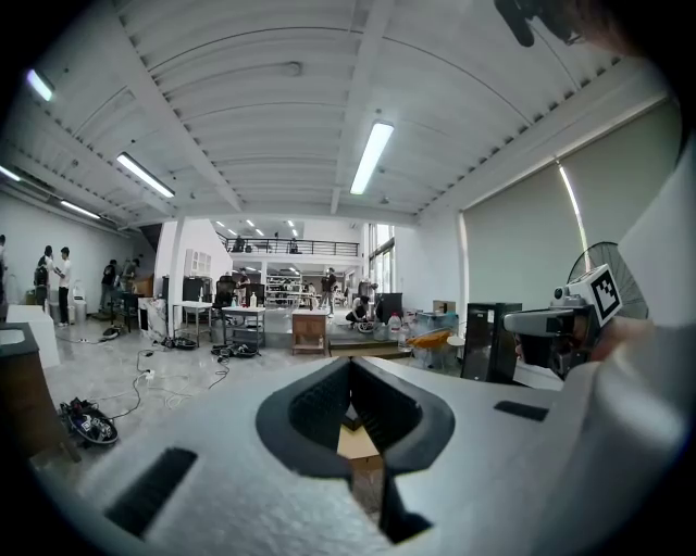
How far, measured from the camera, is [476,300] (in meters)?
2.113

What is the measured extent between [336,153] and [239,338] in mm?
3467

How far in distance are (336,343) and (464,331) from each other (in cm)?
214.6

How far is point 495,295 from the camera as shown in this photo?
5.878ft

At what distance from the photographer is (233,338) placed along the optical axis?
2625mm

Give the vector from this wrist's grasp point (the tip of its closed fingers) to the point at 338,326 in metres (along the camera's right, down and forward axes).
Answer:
(-0.184, 1.188, 3.697)

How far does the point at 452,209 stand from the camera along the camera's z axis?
242.7cm

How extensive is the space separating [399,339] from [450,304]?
3.504 ft

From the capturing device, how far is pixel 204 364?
5.687 ft

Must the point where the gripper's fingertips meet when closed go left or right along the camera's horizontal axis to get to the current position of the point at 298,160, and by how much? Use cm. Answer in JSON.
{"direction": "left", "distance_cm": 64.9}

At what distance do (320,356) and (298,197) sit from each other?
2.942 metres

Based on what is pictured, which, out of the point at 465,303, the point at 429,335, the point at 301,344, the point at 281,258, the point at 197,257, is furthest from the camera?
the point at 281,258

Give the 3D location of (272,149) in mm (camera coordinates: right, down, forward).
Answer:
(-919, -1572, 1647)

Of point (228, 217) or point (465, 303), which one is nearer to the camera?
point (465, 303)

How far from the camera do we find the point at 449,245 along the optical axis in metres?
2.550

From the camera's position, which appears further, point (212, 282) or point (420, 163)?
point (212, 282)

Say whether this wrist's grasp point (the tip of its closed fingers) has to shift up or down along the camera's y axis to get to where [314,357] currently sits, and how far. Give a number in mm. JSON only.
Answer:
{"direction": "down", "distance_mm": 1358}

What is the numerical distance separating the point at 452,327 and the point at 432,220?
206.9cm

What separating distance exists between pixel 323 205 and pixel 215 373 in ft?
10.933

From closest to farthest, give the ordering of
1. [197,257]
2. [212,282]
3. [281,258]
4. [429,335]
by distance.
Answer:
1. [429,335]
2. [212,282]
3. [197,257]
4. [281,258]

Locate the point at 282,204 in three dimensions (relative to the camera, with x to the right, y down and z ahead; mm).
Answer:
(-1276, -1404, 3009)

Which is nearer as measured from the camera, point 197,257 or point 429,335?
point 429,335

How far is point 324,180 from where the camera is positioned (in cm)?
239.4

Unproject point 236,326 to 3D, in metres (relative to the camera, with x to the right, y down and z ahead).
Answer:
(-2.059, 0.977, 2.671)

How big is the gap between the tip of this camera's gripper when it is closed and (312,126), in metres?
2.106

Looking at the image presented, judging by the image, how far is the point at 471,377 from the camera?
118.3 centimetres

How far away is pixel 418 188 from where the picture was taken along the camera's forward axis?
2.474 m
